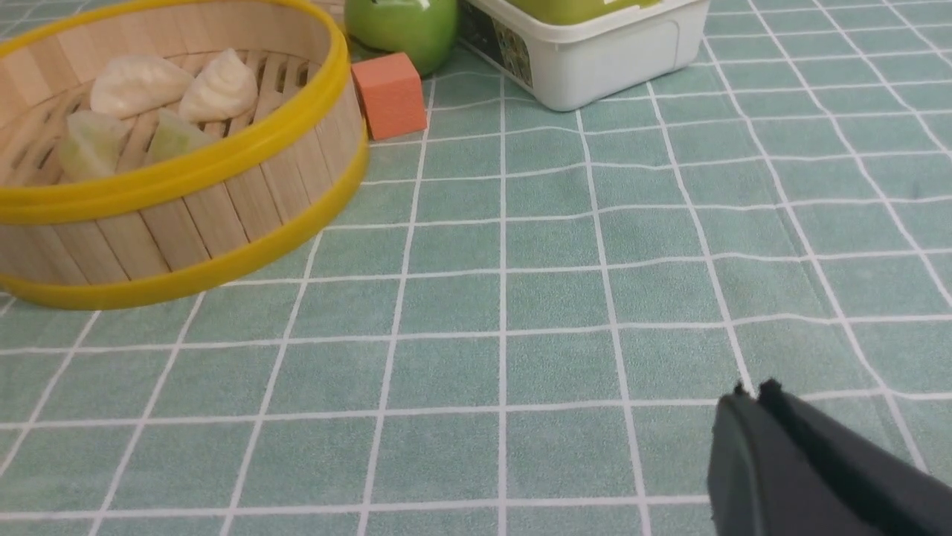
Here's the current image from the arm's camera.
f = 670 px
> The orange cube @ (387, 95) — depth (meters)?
about 0.399m
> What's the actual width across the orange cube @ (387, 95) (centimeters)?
about 3.6cm
